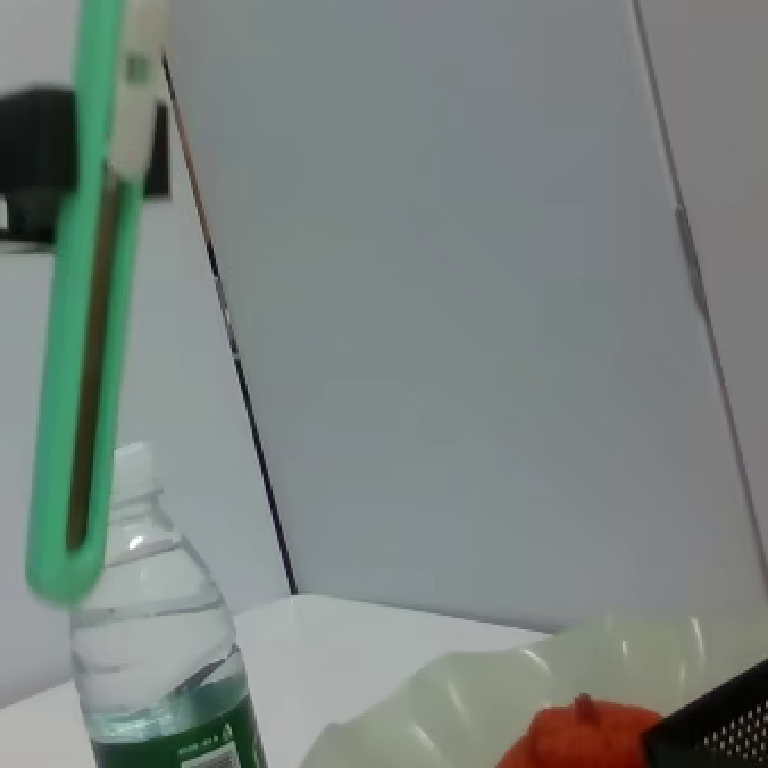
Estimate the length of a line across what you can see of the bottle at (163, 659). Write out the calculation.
Real size ≈ 5.8 cm
Endpoints: (76, 680), (235, 643)
Size in the image = √((235 − 76)² + (680 − 643)²) = 163 px
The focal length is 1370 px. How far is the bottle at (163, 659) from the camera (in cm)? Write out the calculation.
Distance from the camera = focal length × real size ÷ size in the image = 1370 × 5.8 ÷ 163 = 48.7 cm
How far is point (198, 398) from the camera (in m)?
0.95
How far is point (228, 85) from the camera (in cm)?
89.5
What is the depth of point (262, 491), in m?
0.97
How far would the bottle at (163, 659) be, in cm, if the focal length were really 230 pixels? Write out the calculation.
Distance from the camera = focal length × real size ÷ size in the image = 230 × 5.8 ÷ 163 = 8.2 cm
